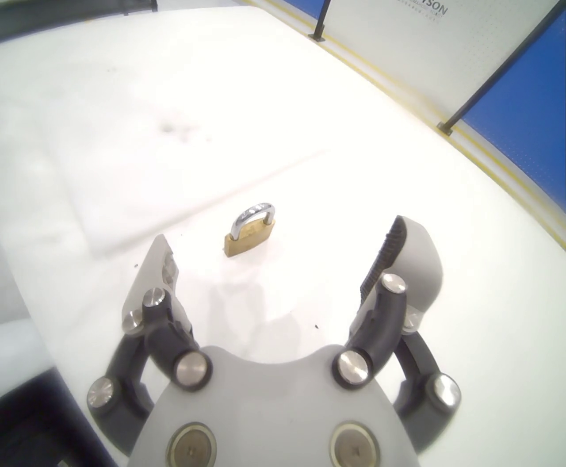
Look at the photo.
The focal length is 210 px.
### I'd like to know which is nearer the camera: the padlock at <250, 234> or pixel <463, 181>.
That's the padlock at <250, 234>.

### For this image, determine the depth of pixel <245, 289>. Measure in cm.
About 18.5 centimeters.

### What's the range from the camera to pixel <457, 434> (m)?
Depth: 0.163 meters.

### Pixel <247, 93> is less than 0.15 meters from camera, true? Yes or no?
no

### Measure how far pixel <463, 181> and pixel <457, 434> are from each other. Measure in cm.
Best guess: 34.6 centimeters.

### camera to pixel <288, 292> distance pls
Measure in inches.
Approximately 7.5 inches.

